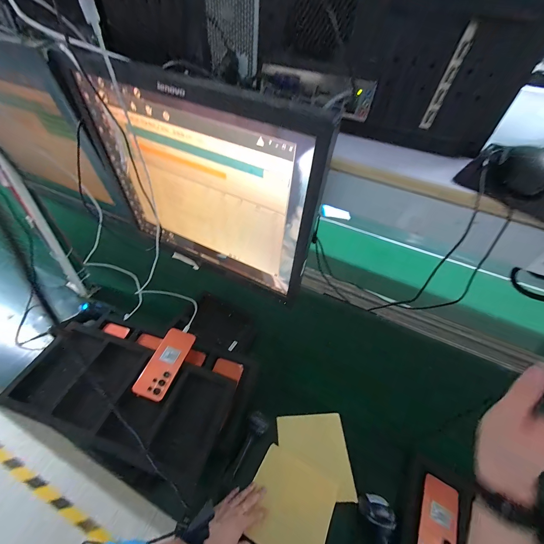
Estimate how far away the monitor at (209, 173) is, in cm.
38.4
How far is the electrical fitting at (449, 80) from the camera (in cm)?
29.9
